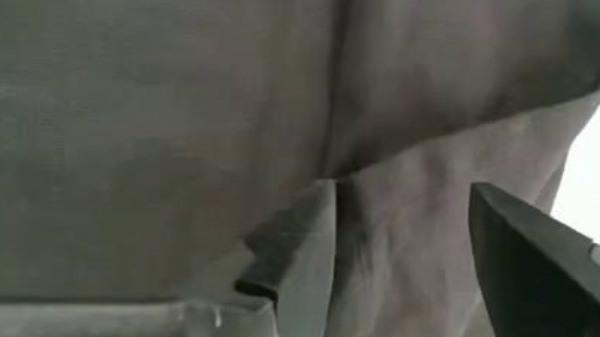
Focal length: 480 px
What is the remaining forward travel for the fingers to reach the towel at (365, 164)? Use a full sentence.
To be level with the towel at (365, 164), the gripper must still advance 1.4 cm.
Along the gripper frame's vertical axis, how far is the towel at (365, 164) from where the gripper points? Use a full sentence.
Measured in the wrist cam image, the towel at (365, 164)'s vertical distance from the end effector's aim line is 0.3 cm up.
